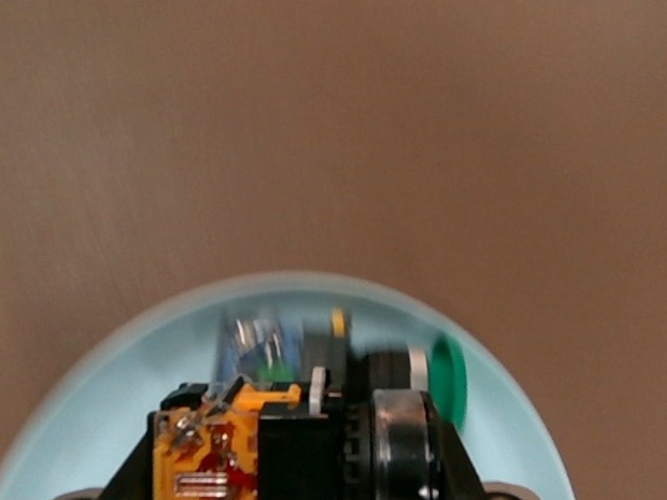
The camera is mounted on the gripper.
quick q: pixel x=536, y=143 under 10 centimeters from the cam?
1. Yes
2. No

2

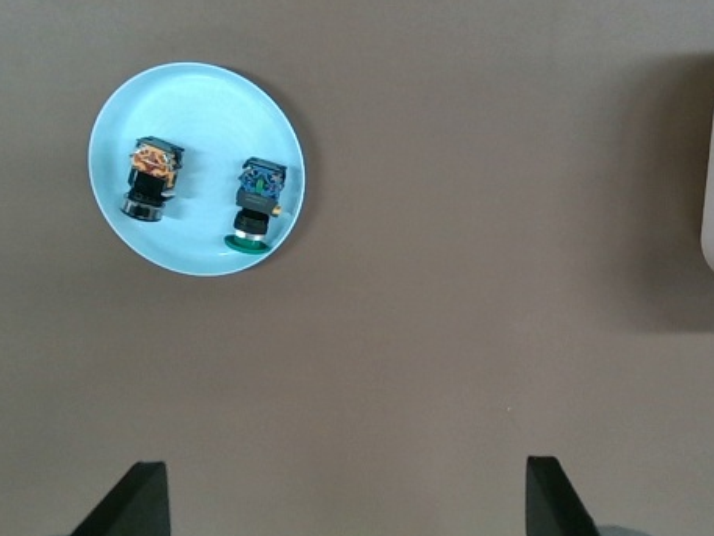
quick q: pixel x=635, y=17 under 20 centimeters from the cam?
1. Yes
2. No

2

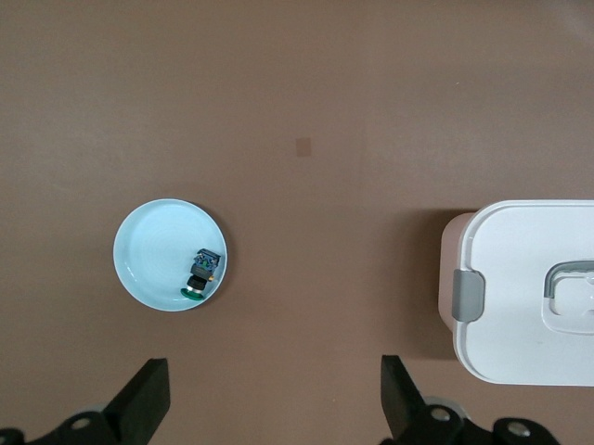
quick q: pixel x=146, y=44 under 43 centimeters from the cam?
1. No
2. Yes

1

